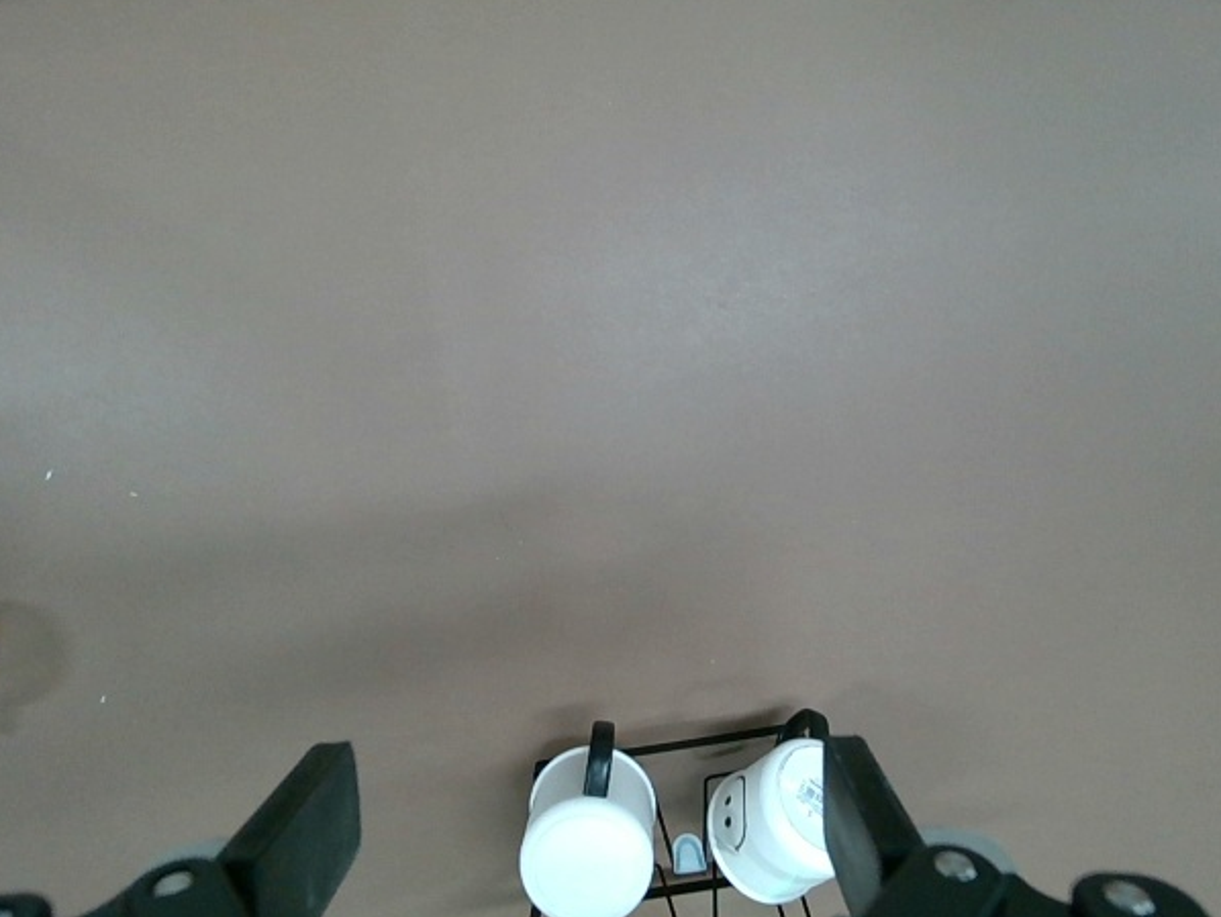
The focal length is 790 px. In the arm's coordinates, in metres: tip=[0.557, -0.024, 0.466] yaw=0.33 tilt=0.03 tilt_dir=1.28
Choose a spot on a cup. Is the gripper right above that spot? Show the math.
Cup: at (587, 848)
Where the gripper would land: (615, 486)
Offset right in the picture ≈ -0.020 m
Offset up in the picture ≈ -0.215 m
Picture right, in the arm's axes = (cos(yaw), sin(yaw)) = (cos(0.33), sin(0.33)) = (0.946, 0.324)
Picture up, in the arm's axes = (-sin(yaw), cos(yaw)) = (-0.324, 0.946)
Move = offset right × picture right + offset up × picture up = -0.020 × (0.946, 0.324) + (-0.215) × (-0.324, 0.946) = (0.051, -0.210) m
New position = tip + move = (0.557, -0.024) + (0.051, -0.210) = (0.608, -0.234) m
Distance to move = √(0.051² + (-0.210)²) = 0.216 m
Lined up (within 0.02 m)? 0.216 ≥ 0.02, so no
